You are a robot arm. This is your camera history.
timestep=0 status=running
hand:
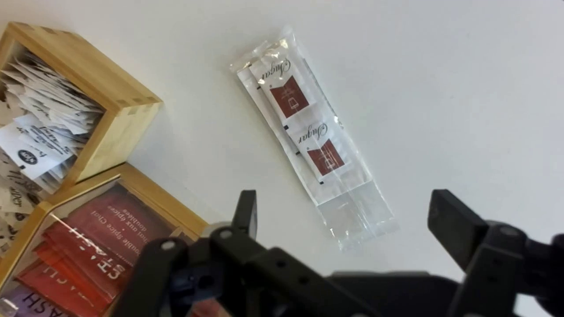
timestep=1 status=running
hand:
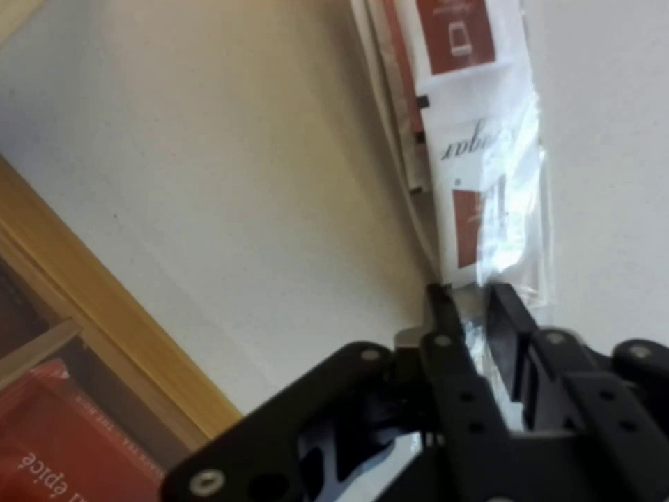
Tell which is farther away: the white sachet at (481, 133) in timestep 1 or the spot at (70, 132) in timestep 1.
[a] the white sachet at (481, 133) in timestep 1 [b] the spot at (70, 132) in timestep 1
[b] the spot at (70, 132) in timestep 1
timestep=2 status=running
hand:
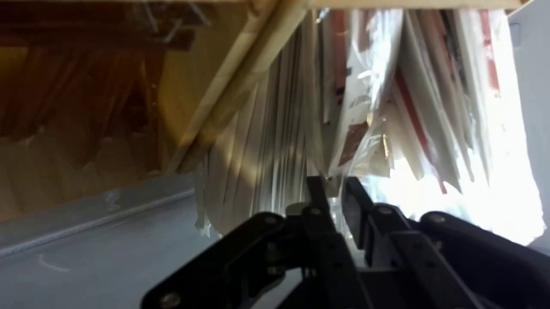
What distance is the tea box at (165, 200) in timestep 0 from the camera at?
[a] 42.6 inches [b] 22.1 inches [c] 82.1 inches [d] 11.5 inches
[d] 11.5 inches
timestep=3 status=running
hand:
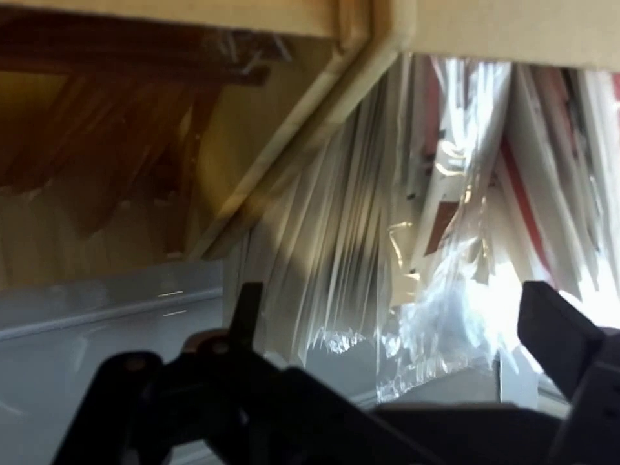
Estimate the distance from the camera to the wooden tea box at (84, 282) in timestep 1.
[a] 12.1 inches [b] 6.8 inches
[b] 6.8 inches
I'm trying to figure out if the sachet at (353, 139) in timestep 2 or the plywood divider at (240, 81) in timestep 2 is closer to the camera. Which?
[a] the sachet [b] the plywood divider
[b] the plywood divider
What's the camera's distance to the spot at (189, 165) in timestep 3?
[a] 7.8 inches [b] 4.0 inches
[a] 7.8 inches
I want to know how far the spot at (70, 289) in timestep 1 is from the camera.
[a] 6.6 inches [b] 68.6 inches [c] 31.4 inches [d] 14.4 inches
[a] 6.6 inches
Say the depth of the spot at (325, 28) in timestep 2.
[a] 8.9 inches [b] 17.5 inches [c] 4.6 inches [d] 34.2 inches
[c] 4.6 inches
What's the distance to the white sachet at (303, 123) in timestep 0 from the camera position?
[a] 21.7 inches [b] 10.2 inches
[b] 10.2 inches
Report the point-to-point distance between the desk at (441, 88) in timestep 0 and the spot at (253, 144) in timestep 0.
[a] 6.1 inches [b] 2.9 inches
[a] 6.1 inches
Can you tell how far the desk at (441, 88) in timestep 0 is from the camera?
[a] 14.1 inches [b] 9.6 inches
[b] 9.6 inches
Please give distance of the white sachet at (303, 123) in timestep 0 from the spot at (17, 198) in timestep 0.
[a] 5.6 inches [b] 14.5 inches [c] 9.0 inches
[c] 9.0 inches
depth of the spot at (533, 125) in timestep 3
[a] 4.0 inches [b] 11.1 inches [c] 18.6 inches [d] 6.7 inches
[d] 6.7 inches
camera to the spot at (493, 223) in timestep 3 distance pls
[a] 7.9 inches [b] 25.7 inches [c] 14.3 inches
[a] 7.9 inches
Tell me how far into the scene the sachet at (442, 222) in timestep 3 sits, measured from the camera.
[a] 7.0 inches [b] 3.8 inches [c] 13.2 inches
[a] 7.0 inches
